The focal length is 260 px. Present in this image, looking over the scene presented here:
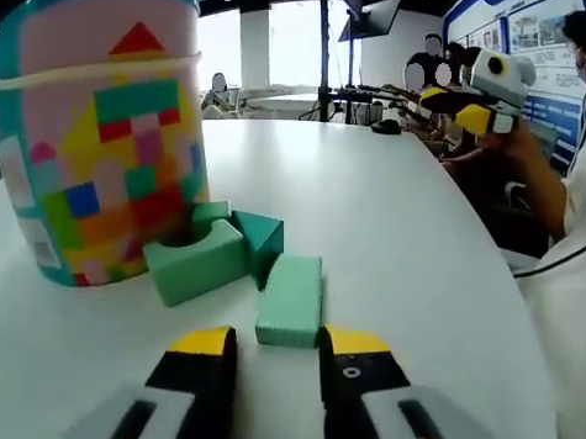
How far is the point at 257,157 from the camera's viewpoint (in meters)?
0.413

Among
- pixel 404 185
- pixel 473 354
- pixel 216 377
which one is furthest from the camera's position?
pixel 404 185

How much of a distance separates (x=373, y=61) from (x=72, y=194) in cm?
461.0

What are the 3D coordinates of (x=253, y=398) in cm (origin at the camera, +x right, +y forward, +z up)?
(-1.6, 9.5, -8.0)

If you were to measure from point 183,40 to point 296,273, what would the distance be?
6.80 inches

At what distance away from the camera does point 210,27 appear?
12.919ft

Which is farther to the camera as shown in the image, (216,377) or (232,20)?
(232,20)

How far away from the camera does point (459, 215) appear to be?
0.820 feet

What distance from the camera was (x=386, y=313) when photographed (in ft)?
0.462

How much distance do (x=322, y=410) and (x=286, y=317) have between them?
49 millimetres

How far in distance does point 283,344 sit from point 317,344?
17 mm

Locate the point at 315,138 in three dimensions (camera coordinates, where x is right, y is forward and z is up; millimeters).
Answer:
(50, 540, 173)

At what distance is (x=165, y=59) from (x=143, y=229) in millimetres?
112

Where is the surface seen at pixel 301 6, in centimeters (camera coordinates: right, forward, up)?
(25.5, 357.9, 389.1)

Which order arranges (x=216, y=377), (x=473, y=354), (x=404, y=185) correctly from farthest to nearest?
(x=404, y=185)
(x=473, y=354)
(x=216, y=377)

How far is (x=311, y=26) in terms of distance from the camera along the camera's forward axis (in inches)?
147.62

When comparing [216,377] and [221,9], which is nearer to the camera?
[216,377]

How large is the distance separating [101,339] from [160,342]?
3.9 centimetres

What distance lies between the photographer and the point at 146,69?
0.114m

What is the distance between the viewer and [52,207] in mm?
106

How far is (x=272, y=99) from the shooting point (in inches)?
83.56

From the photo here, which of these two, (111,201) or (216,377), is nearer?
(216,377)

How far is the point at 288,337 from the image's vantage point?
0.116 metres
